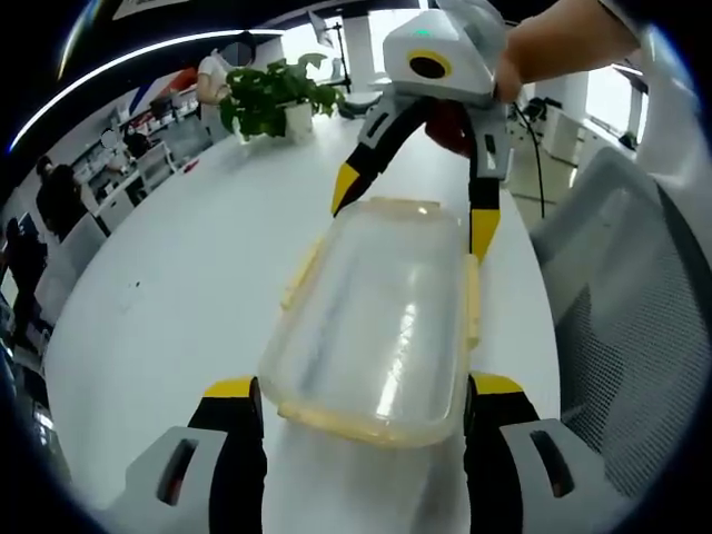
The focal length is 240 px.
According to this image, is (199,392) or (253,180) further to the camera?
(253,180)

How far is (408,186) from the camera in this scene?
353 millimetres

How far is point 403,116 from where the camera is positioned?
16.2cm

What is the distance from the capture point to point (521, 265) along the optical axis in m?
0.226

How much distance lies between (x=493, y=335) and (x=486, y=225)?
100mm

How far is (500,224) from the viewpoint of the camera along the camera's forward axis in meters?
0.275

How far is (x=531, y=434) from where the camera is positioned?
4.8cm

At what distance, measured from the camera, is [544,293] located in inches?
7.79

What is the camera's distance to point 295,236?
0.295 metres

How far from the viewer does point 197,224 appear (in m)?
0.365

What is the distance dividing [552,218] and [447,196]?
160 mm

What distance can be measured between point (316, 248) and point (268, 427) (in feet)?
0.489

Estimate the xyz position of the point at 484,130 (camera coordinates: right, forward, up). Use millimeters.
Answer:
(87, 131, 98)

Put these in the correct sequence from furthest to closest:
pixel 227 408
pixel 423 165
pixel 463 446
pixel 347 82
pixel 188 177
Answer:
pixel 347 82
pixel 188 177
pixel 423 165
pixel 463 446
pixel 227 408

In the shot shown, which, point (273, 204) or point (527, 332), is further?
point (273, 204)

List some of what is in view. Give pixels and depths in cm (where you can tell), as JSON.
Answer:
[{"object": "potted plant", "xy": [273, 95], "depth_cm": 45.0}, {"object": "grey mesh chair", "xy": [634, 289]}, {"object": "clear plastic food container", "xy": [378, 312]}, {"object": "white table", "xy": [167, 300], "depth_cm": 24.4}]

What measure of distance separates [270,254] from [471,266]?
22.8 cm

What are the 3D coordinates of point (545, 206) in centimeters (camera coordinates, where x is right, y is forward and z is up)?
(158.9, 153.7, 53.7)
